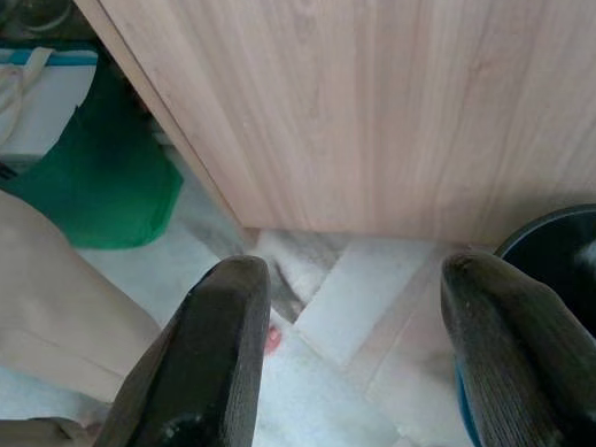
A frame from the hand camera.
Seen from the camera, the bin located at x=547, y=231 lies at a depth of 48.7 centimeters.
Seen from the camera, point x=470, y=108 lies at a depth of 41.6 centimeters.
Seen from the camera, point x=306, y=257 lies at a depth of 80.5 centimeters.
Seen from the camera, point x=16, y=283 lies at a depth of 33.8 centimeters.
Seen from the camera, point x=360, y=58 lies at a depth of 38.5 centimeters.
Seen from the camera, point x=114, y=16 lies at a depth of 38.6 centimeters.
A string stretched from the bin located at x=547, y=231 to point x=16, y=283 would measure 48.8 centimeters.
